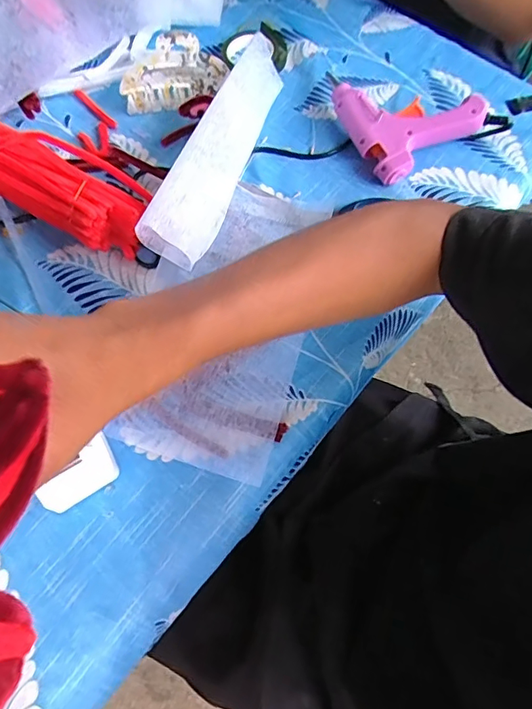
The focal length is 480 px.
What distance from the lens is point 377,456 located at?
1.686 ft

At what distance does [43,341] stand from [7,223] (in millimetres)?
263

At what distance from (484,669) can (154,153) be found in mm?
463

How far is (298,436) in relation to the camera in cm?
34.5

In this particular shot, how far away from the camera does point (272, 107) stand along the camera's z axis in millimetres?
458

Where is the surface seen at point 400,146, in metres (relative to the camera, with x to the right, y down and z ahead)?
(0.115, -0.178, 0.410)

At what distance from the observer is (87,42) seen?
413 millimetres

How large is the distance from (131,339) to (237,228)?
0.214 metres

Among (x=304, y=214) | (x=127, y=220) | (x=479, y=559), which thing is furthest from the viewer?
(x=304, y=214)

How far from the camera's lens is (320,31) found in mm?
499

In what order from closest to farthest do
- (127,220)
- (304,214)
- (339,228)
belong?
(339,228)
(127,220)
(304,214)

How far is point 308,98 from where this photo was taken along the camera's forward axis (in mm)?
459

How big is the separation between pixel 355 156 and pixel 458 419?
1.008 ft

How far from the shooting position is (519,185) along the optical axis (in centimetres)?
42.9

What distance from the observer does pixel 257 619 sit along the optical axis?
462 mm

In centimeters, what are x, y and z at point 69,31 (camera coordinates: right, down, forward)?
(-16.0, -26.4, 39.2)

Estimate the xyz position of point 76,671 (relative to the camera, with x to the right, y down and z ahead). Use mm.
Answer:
(-113, 190, 287)

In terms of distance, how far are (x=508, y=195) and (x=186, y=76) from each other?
12.31 inches

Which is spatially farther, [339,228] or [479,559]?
[479,559]

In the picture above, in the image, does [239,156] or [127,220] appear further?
[239,156]

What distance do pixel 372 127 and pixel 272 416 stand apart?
0.875 ft

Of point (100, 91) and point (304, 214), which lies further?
point (100, 91)

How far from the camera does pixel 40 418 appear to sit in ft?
0.363
